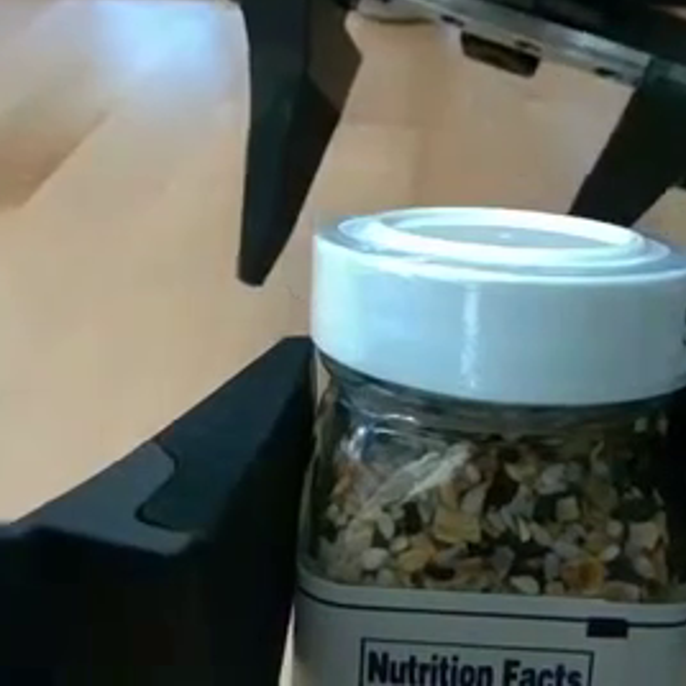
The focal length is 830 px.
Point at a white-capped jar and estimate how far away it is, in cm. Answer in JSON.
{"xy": [500, 533], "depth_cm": 7.6}
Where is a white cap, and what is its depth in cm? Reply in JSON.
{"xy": [500, 305], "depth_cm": 7.5}
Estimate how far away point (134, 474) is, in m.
0.07
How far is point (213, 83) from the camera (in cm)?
40.3
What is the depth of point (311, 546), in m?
0.08
